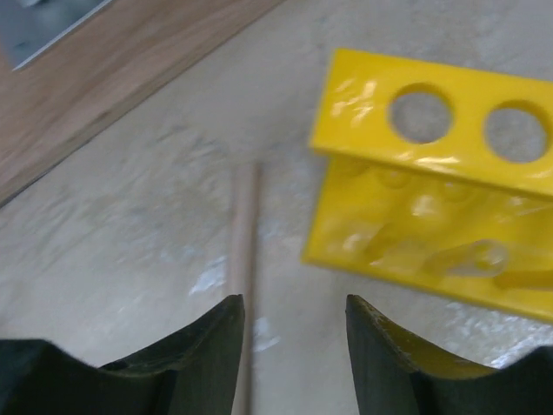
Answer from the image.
Along the tool axis, the wooden board located at <23, 115> sits beyond the tool tip by 14 cm.
The lateral offset of the stick located at <245, 189> from the gripper fingertips is 3 cm to the left.
Moving straight along its axis, the tool tip reaches the level of the stick located at <245, 189> after 9 cm.
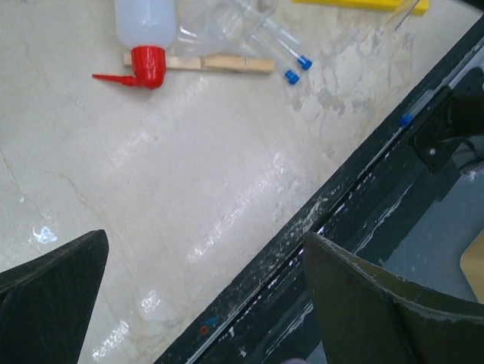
Along the tool axis, the bottle located at <145, 15> sits beyond the tool tip by 24 cm.
The lateral offset of the bottle located at <145, 15> from the gripper fingertips is 6 cm to the left.
